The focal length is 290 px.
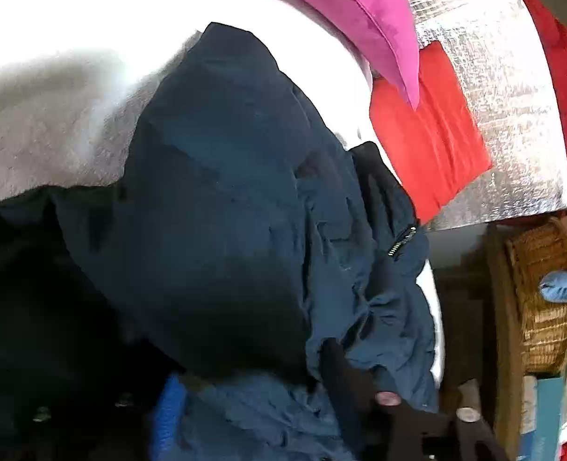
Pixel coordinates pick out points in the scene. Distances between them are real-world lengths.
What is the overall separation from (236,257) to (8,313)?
0.277 ft

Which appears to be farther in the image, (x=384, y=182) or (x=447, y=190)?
(x=447, y=190)

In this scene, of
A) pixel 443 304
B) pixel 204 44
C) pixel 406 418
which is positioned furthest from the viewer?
pixel 443 304

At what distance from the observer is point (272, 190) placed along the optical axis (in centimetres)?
12.0

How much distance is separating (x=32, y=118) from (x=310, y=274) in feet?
0.474

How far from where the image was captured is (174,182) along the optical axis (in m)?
0.094

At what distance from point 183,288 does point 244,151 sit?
6.0 cm

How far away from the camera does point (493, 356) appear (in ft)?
2.399

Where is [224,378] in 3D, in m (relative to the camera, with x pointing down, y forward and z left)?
(0.054, 0.093, 0.021)

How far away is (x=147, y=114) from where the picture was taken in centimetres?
10.2

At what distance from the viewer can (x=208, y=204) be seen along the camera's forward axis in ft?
0.322

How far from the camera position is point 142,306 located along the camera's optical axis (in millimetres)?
84

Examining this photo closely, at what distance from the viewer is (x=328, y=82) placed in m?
0.287

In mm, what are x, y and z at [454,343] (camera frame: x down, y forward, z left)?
(388, 870, -648)

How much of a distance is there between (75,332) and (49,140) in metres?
0.080

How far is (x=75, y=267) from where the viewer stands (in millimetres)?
79

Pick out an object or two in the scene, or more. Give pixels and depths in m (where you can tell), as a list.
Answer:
- silver foil sheet (501, 90)
- wicker basket (532, 261)
- red cloth (427, 137): 0.563 m
- big navy padded jacket (230, 183): 0.108 m

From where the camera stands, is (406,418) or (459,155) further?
(459,155)
